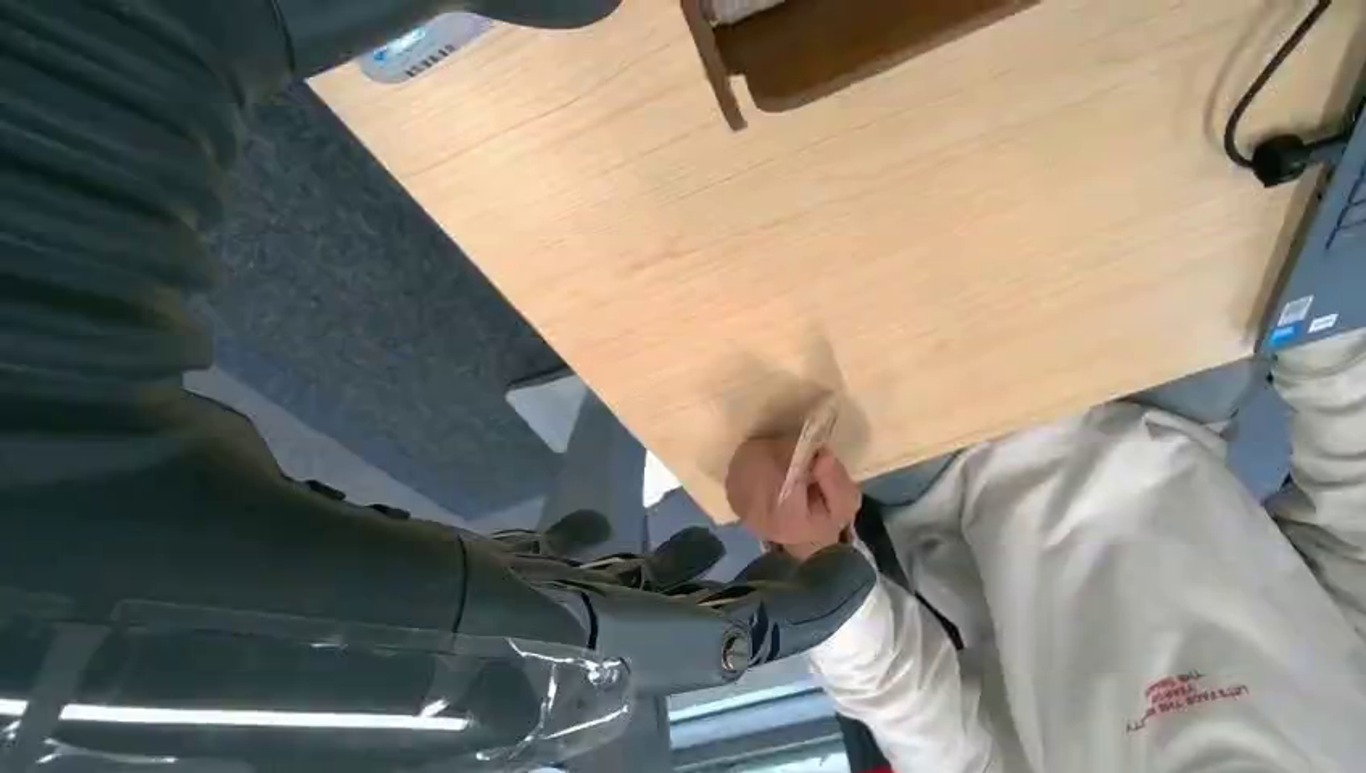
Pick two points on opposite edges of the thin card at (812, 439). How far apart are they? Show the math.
Physical size ≈ 8.0 cm
Opposite edges: (789, 495), (832, 394)
Apparent size = sqrt((832 - 789)^2 + (495 - 394)^2) = 110 px
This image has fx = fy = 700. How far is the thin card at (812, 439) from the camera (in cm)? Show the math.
Distance from the camera = focal length * physical size / apparent size = 700 * 8.0 / 110 = 50.9 cm
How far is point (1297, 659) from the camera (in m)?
0.73
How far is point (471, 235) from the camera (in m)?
0.36
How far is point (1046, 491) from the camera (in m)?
0.86
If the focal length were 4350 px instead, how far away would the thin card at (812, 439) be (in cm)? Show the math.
Distance from the camera = focal length * physical size / apparent size = 4350 * 8.0 / 110 = 316.4 cm
